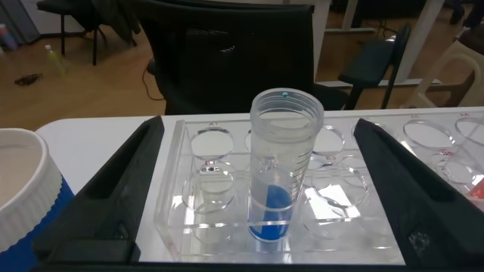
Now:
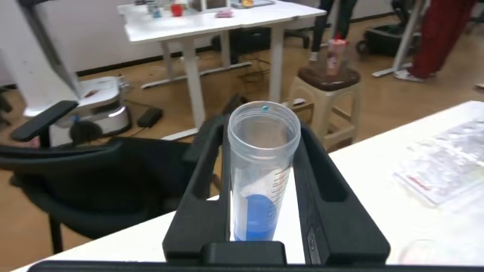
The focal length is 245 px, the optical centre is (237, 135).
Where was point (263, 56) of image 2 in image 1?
[392, 25]
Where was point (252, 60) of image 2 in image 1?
[376, 27]
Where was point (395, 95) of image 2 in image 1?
out of view
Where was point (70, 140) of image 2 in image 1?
hidden
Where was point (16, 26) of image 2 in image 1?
out of view
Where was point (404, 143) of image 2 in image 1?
out of view
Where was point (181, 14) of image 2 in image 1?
out of view
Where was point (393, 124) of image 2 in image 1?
out of view
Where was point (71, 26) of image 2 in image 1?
out of view
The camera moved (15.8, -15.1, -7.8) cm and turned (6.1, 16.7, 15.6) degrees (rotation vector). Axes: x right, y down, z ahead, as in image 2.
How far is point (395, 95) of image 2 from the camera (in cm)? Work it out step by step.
Match in image 1: out of view, so can't triangulate
Estimated depth ≈ 204.5 cm
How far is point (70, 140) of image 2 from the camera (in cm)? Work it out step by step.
Match in image 1: hidden, so can't triangulate
Estimated depth ≈ 166.4 cm
